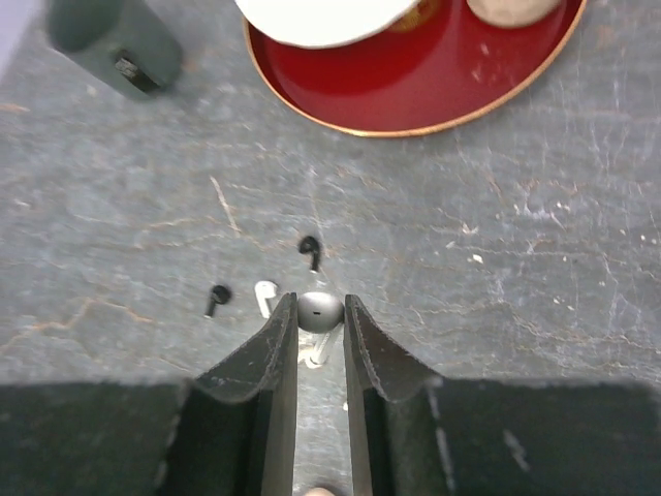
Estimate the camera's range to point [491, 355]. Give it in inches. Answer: 12.0
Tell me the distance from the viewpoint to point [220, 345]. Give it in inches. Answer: 14.1
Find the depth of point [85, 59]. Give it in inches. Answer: 14.2
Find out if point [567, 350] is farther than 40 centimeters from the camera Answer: No
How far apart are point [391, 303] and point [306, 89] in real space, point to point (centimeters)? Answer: 21.3
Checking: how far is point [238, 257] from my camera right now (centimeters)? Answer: 37.1
